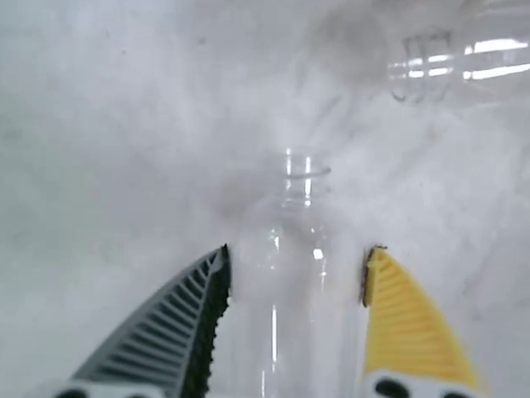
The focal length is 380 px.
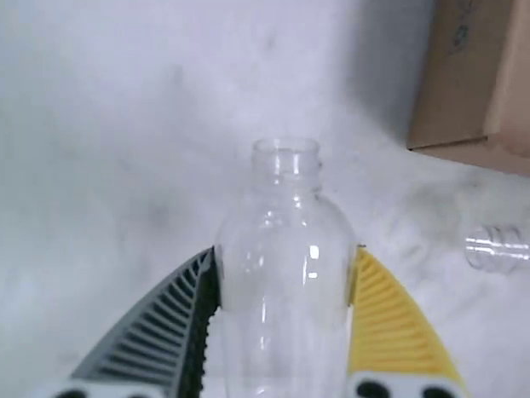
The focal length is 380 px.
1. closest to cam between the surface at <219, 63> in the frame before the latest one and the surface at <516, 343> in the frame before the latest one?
surface at <219, 63> in the frame before the latest one
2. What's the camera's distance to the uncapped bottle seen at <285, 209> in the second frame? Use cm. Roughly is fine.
13
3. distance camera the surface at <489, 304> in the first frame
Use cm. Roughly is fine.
15
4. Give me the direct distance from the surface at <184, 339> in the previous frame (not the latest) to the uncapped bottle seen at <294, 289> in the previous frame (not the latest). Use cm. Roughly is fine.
6
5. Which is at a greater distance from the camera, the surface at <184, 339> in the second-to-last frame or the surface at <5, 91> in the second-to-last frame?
surface at <5, 91> in the second-to-last frame
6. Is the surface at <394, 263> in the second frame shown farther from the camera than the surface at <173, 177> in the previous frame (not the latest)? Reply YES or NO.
YES
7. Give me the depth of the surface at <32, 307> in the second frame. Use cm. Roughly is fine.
16
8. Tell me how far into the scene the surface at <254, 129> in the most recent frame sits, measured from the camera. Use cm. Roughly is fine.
16
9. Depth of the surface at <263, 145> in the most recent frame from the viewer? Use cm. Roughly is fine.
16
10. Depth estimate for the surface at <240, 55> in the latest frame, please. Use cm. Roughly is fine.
16
